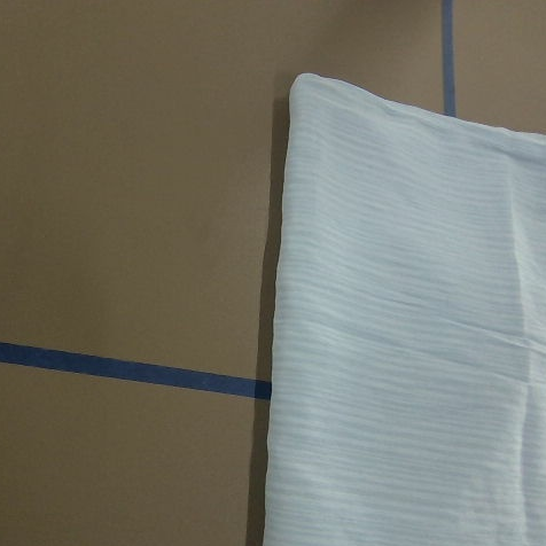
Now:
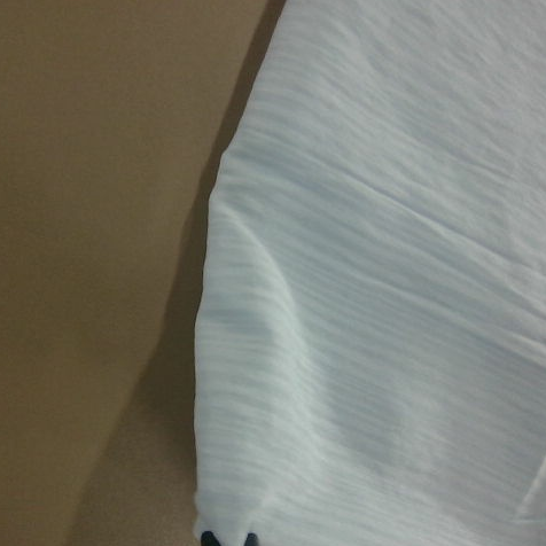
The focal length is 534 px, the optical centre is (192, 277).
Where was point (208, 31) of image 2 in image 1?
out of view
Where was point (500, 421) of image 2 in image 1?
out of view
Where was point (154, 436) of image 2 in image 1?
out of view
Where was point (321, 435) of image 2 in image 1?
out of view
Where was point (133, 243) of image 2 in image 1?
out of view
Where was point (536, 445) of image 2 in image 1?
out of view
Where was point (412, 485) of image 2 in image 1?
out of view
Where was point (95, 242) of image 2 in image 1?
out of view
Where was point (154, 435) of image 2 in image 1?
out of view
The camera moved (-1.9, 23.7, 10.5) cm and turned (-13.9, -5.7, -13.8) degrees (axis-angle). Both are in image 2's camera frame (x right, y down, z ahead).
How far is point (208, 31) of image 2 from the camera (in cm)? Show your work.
Match in image 1: out of view, so can't triangulate
Depth by eye ≈ 18.4 cm
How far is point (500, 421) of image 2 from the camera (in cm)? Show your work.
Match in image 1: out of view, so can't triangulate
Depth by eye ≈ 20.9 cm
